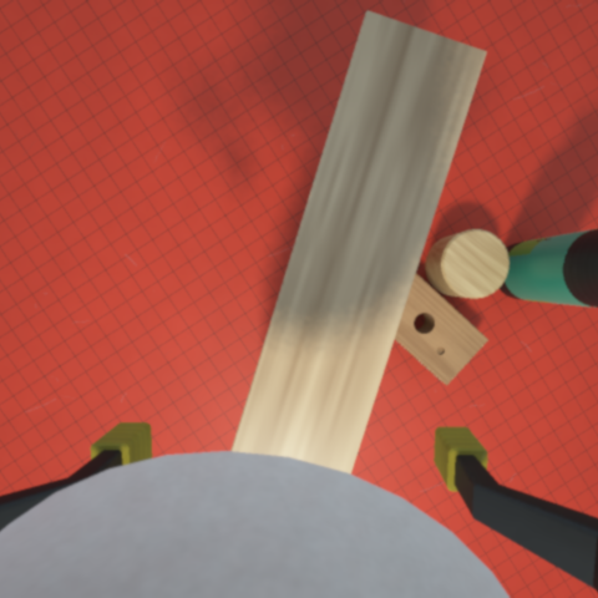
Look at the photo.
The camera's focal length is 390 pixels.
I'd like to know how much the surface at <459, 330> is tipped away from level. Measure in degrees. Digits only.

0

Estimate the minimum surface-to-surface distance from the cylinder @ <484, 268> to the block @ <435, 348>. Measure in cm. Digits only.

0.5

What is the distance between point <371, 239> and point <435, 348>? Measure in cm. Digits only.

15.7

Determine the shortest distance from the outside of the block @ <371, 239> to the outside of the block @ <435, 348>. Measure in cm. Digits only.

1.0

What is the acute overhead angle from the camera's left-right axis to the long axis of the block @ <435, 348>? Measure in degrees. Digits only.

42

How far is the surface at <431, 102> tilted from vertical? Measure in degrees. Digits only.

90

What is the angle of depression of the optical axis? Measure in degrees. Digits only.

86

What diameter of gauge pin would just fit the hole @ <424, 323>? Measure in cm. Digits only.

1.5

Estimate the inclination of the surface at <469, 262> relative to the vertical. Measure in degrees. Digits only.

90

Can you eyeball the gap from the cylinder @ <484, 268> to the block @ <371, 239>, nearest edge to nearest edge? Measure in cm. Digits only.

4.2

